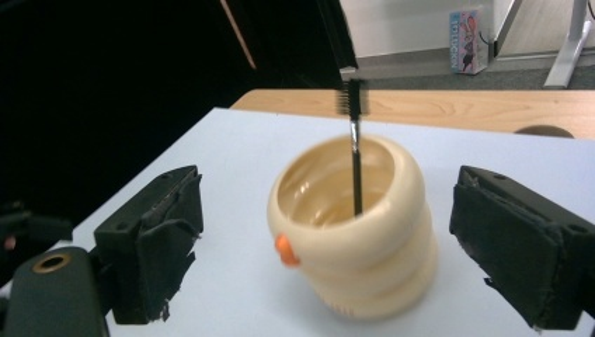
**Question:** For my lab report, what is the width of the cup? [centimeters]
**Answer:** 9.7

